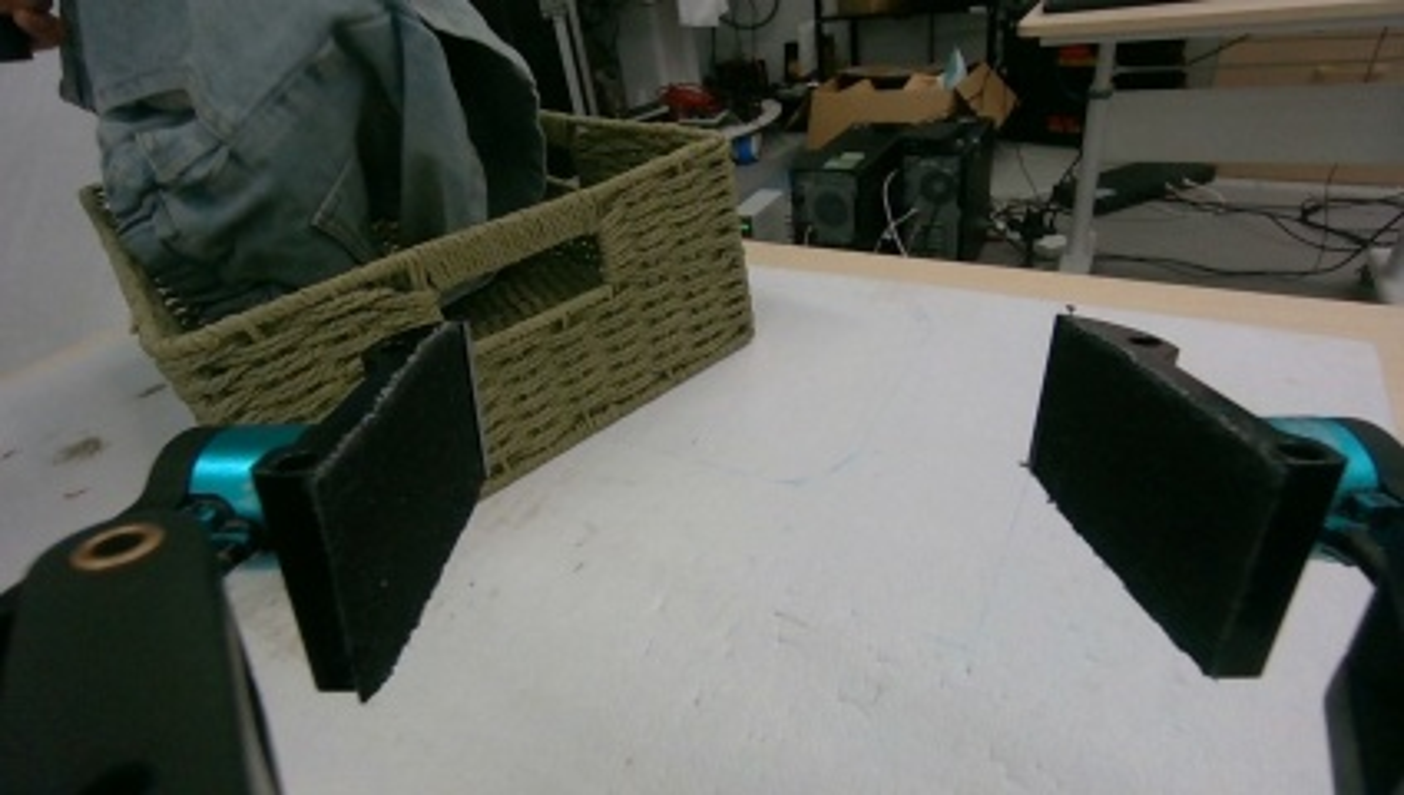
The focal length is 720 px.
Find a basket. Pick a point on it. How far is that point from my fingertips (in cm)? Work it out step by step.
Where the fingertips would meet: at (758, 438), depth: about 11.2 cm
Basket: at (610, 306), depth: about 35.0 cm
Forward = object depth - fingertip depth = 35.0 - 11.2 = 23.8 cm
Right of the fingertips: about -5.3 cm
Down from the fingertips: about -5.0 cm
Distance = sqrt(forward^2 + right^2 + down^2) = sqrt(23.8^2 + (-5.3)^2 + (-5.0)^2) = 24.9 cm
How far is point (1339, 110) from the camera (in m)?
1.360
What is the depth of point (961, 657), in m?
0.234
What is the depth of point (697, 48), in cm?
308.0
